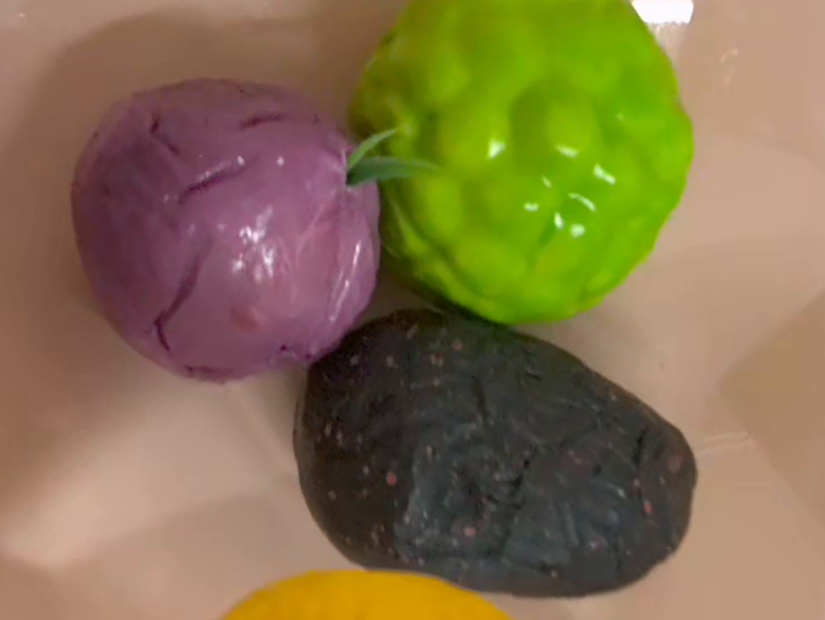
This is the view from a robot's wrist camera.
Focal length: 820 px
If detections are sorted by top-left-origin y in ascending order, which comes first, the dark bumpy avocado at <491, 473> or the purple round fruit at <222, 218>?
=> the purple round fruit
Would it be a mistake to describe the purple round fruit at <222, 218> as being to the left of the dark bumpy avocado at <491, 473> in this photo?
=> no
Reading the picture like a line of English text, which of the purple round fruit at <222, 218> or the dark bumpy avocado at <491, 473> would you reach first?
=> the purple round fruit
